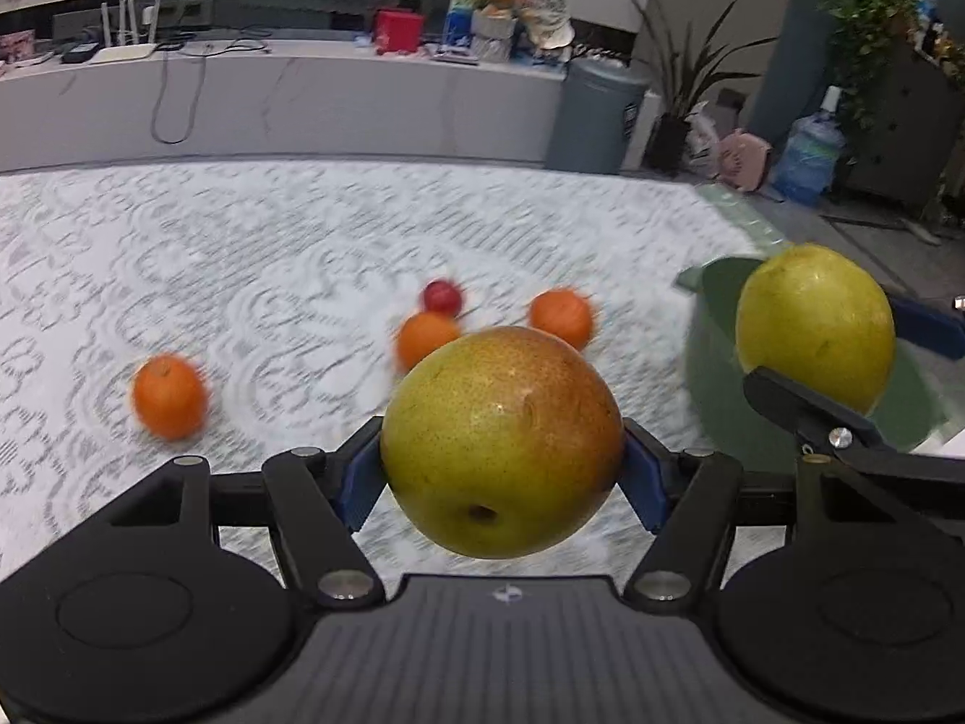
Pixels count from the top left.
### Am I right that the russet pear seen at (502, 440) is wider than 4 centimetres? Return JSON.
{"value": true}

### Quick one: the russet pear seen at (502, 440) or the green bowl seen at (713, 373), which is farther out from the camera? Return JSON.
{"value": "green bowl"}

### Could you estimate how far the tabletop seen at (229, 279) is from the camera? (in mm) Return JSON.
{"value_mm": 364}

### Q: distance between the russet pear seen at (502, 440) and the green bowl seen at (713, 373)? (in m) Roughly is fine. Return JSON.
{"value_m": 0.22}

